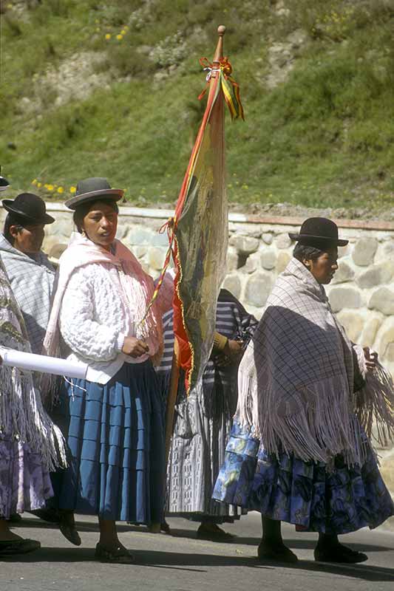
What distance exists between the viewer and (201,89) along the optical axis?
99.5 feet

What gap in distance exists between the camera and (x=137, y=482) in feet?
29.3

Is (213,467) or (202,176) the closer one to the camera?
(202,176)

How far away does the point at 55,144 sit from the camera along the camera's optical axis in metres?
29.8

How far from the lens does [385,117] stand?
26.9 meters

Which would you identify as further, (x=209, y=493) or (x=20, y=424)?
(x=209, y=493)

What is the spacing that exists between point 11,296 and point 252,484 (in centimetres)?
180

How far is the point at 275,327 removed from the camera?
1025cm

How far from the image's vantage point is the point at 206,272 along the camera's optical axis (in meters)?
9.22

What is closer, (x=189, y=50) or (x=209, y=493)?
(x=209, y=493)

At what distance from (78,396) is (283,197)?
13354 mm

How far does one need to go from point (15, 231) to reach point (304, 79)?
17.9m

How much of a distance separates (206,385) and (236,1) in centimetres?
2404

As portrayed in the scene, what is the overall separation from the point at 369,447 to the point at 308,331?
2.47 ft

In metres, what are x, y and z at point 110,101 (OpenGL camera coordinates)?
(-1.52, 3.41, -31.44)

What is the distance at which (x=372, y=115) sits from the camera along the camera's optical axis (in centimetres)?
2705

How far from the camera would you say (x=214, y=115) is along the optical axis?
8898mm

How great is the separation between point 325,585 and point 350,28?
75.8ft

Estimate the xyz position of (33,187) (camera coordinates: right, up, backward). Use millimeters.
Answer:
(-2262, 1500, -24740)

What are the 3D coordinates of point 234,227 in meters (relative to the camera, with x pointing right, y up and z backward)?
(0.38, 0.68, -17.86)

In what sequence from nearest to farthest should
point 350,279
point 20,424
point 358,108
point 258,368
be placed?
point 20,424
point 258,368
point 350,279
point 358,108

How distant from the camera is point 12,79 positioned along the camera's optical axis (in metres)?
35.0

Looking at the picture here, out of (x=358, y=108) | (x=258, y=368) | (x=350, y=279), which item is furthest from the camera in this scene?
(x=358, y=108)
